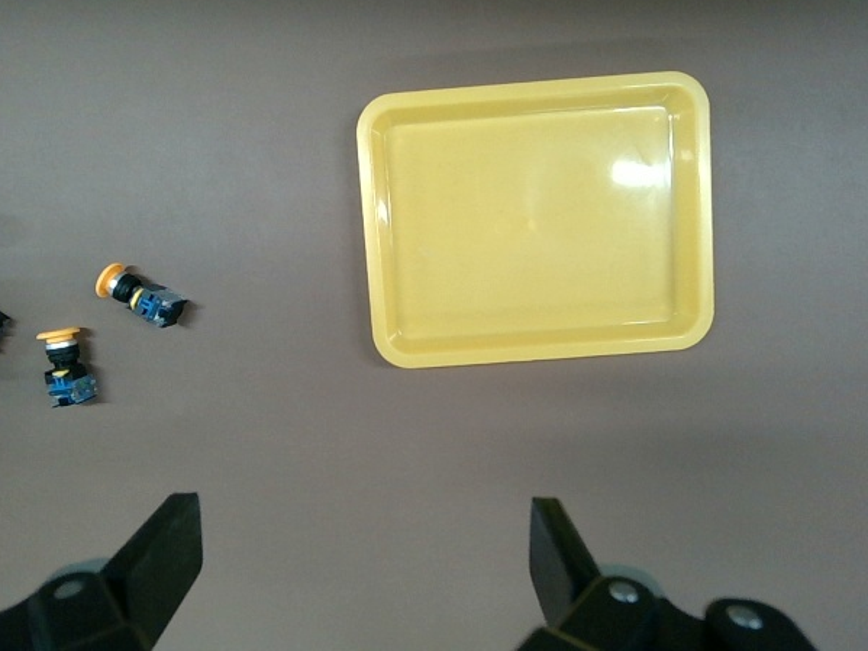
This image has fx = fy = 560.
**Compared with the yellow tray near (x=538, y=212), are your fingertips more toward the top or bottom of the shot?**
Bottom.

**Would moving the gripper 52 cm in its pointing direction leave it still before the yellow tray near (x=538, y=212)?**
No.

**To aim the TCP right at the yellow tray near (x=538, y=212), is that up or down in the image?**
up

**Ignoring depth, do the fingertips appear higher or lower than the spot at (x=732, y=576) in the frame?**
Higher.

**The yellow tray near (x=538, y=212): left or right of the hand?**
right

